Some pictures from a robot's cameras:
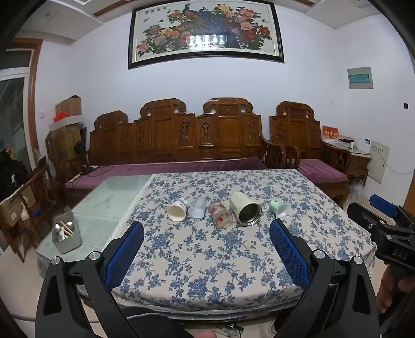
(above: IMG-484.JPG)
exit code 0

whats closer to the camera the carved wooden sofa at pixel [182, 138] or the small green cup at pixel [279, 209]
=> the small green cup
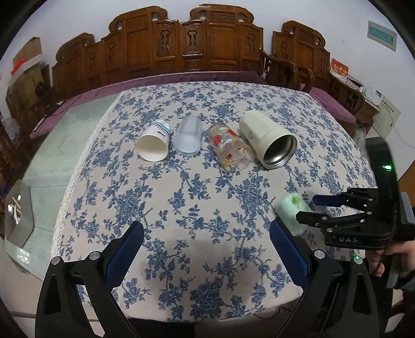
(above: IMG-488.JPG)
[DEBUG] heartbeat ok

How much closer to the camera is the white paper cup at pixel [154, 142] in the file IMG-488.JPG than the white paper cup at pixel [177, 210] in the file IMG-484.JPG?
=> 264mm
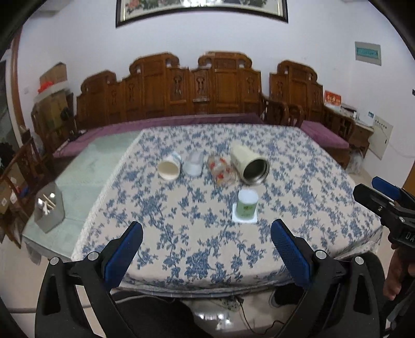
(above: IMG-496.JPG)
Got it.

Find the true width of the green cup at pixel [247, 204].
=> 45mm
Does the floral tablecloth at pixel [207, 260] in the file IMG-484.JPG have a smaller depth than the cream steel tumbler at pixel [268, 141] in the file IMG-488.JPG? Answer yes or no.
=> no
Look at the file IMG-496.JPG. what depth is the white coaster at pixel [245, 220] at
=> 371mm
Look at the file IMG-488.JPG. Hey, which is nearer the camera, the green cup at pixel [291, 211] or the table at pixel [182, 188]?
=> the green cup
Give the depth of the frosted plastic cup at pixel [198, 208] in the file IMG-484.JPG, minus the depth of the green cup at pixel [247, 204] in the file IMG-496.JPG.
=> 242mm
